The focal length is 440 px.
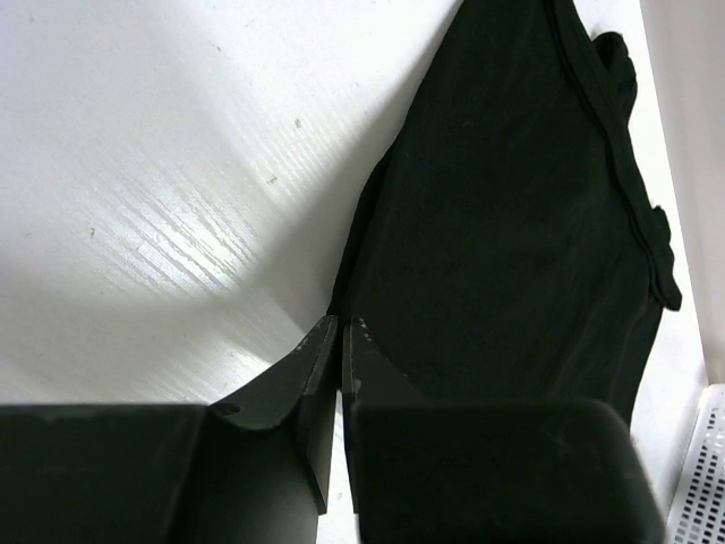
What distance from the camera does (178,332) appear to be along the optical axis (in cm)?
14.8

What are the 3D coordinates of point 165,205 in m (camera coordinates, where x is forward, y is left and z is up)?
(0.141, 0.060, 0.023)

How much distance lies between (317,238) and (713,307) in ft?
2.242

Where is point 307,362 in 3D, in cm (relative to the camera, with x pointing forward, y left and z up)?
(10.0, 1.1, -1.9)

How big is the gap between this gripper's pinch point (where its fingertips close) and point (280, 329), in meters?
0.034

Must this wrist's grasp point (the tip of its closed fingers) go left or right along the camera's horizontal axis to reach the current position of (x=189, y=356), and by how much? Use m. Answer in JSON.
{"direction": "left", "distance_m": 0.052}

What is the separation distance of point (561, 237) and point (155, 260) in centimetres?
25.3

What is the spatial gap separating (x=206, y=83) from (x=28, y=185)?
0.062m

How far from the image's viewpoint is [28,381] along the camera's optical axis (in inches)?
4.81

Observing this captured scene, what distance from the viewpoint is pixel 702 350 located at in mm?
654

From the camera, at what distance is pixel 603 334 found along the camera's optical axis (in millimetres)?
357

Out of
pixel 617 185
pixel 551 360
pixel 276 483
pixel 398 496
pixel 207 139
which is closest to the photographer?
pixel 398 496

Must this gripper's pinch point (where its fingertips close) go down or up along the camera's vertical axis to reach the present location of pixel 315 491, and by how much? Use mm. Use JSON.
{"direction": "down", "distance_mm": 18}

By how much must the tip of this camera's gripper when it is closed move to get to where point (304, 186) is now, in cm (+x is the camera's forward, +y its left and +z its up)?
(2.4, 1.5, 5.3)

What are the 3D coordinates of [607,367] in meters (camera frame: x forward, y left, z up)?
(0.374, -0.217, -0.076)

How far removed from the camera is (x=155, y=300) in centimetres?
14.2

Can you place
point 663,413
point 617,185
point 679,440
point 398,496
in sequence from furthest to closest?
1. point 679,440
2. point 663,413
3. point 617,185
4. point 398,496

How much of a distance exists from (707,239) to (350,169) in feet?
1.845

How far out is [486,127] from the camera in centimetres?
23.8

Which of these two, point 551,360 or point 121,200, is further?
point 551,360

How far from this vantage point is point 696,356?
629 millimetres

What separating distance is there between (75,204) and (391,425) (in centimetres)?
12.8

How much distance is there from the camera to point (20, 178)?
0.116 metres

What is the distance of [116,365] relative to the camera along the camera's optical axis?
136mm

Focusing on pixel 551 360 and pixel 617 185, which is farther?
pixel 617 185

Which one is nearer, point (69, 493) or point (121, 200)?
point (69, 493)

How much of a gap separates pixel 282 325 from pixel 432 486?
0.147 meters
